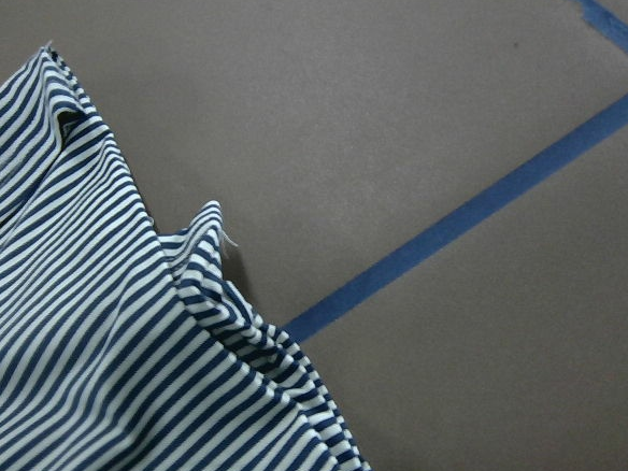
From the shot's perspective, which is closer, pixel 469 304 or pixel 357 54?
pixel 469 304

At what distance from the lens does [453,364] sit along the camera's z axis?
179 millimetres

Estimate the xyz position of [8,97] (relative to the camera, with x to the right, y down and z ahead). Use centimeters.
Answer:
(-14.8, -6.7, 24.0)

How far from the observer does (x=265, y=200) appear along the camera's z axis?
0.223m

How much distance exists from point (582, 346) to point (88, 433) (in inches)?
7.02

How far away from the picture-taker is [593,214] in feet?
0.613

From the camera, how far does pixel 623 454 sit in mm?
157

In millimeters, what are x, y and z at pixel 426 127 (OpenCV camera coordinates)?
(49, -47, 217)

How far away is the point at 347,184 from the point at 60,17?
0.221 metres

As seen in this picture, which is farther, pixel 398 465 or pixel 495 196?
pixel 495 196

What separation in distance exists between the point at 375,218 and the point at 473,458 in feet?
0.314

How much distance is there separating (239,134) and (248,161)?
0.66 inches

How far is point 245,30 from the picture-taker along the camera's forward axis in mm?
264

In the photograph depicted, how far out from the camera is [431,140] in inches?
8.43

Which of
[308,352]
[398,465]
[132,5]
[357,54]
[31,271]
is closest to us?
[398,465]

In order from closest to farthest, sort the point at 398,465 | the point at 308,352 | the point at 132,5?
1. the point at 398,465
2. the point at 308,352
3. the point at 132,5

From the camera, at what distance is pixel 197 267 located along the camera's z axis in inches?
7.13

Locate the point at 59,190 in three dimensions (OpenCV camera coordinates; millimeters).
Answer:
(-117, -21, 228)

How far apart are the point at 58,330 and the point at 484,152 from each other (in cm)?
18.7

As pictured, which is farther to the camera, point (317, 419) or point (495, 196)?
point (495, 196)

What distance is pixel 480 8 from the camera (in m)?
0.234

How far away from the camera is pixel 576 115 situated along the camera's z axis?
0.203 m

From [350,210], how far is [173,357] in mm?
92
